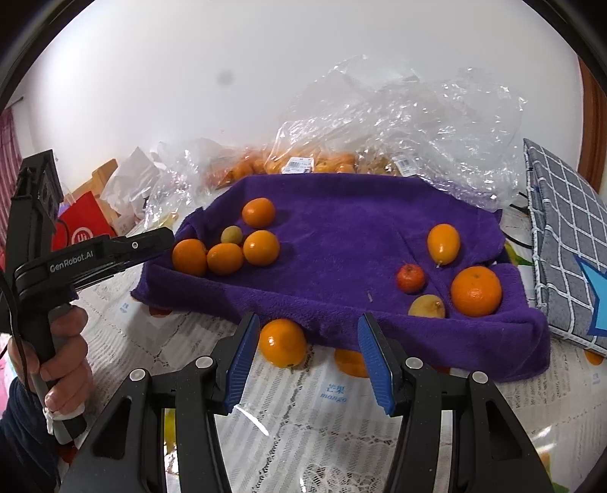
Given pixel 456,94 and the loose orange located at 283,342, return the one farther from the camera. pixel 456,94
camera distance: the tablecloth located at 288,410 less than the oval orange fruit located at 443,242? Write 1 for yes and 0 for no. 1
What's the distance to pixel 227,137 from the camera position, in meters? 0.492 m
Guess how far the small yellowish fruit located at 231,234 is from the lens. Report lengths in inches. 9.7 in
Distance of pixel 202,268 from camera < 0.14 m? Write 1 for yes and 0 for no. 0
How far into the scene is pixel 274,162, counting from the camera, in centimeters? 40.4 cm
